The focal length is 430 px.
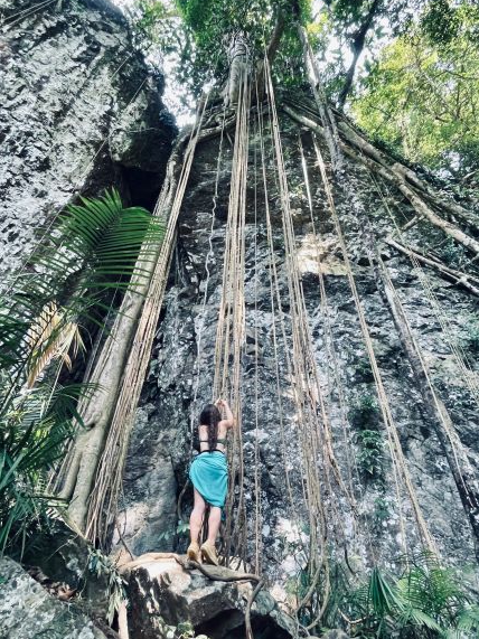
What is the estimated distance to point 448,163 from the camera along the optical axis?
15.6ft

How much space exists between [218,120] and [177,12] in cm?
197

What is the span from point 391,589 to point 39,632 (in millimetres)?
1196

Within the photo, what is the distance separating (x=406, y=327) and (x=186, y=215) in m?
2.46

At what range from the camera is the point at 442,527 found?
7.62ft

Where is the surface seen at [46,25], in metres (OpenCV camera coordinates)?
(-1.88, -2.86, 4.16)

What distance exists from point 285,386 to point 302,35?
2.90m

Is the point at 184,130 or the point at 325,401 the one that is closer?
the point at 325,401

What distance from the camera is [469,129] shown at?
518 cm

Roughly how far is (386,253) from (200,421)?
2340 millimetres

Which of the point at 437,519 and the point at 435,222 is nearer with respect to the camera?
the point at 437,519

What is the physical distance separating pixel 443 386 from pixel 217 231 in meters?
2.31

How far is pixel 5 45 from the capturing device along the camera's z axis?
381cm

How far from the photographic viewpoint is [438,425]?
2142 millimetres

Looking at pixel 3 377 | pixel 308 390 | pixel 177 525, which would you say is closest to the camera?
pixel 3 377

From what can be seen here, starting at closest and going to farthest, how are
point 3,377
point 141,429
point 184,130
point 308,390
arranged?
point 3,377 < point 308,390 < point 141,429 < point 184,130

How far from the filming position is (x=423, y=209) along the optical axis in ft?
11.5

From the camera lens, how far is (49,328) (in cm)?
166

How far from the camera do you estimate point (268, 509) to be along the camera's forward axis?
98.7 inches

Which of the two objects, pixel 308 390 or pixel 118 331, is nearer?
pixel 308 390

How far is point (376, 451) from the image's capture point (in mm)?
2628

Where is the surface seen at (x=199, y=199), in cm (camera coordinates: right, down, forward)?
(-40, -119, 427)

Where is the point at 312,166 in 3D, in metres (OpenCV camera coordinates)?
(0.77, -1.62, 4.56)
